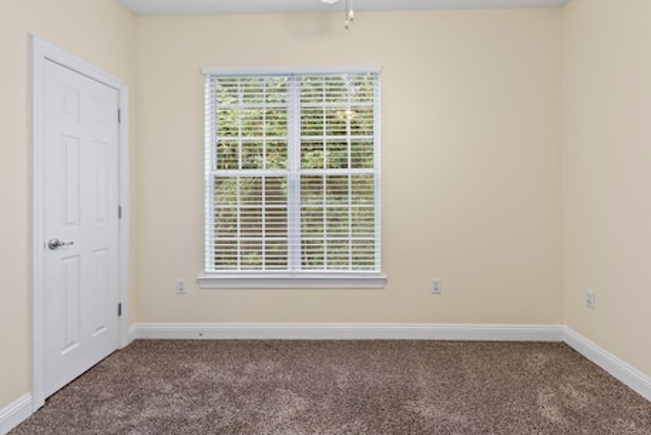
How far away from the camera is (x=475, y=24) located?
10.0 feet

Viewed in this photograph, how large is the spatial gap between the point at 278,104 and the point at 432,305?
204cm

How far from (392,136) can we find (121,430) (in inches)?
99.8

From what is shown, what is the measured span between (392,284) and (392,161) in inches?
38.6

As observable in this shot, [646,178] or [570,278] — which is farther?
[570,278]

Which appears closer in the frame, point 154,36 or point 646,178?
point 646,178

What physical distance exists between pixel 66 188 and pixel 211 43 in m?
1.56

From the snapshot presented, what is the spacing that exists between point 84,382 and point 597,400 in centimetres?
307

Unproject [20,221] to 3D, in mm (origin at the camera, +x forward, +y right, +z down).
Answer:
(2197, -1598, 14)

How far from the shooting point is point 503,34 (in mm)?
3052

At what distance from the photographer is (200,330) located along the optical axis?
3.38 m

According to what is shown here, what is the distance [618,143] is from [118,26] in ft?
11.8

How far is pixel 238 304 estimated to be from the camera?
3.36 m

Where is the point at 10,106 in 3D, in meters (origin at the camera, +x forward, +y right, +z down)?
(2.10, -1.61, -0.58)

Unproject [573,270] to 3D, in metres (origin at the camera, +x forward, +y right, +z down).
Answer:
(3.03, 1.88, 0.39)

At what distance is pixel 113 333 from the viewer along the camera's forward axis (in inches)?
123

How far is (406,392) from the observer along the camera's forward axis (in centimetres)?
244

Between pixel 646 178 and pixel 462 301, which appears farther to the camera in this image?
pixel 462 301

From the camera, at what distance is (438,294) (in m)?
3.25

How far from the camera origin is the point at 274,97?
3.25m

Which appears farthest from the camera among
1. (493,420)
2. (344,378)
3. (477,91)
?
(477,91)

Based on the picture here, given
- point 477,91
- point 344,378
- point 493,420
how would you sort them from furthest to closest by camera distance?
point 477,91, point 344,378, point 493,420

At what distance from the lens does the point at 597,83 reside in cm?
264
